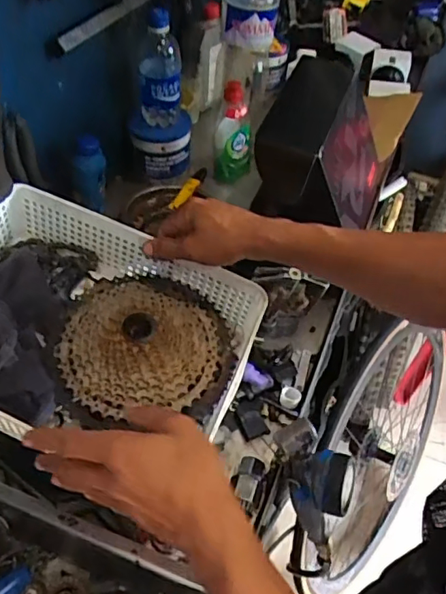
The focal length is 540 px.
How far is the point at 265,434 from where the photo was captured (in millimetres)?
617

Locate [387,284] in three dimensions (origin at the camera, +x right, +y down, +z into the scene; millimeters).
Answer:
(149, -11, 494)

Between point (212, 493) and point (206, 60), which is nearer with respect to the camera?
point (212, 493)

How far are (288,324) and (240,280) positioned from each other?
158 mm

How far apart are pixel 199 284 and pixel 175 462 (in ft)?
0.915

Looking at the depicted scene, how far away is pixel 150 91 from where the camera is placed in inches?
32.79

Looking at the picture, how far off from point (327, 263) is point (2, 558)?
389 mm

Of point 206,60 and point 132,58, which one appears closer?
point 132,58

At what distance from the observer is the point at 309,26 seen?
49.96 inches

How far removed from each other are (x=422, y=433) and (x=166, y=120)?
0.936 m

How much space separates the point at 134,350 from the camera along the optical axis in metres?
0.532

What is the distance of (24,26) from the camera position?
2.036ft

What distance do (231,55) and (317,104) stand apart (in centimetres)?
24.4

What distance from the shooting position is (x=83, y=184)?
2.461 ft

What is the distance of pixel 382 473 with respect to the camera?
1130mm

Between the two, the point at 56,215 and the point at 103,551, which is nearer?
the point at 103,551

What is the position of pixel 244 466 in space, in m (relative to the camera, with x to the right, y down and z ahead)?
(0.022, 0.178, 0.567)

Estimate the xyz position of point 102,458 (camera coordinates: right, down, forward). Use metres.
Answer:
(-0.090, 0.120, 0.401)

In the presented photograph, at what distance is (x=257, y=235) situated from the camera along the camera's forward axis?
1.739 ft

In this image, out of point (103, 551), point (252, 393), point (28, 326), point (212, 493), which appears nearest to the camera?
point (212, 493)

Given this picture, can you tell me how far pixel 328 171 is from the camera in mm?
642

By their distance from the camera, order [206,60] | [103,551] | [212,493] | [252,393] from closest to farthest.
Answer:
[212,493]
[103,551]
[252,393]
[206,60]

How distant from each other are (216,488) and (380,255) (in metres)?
0.249
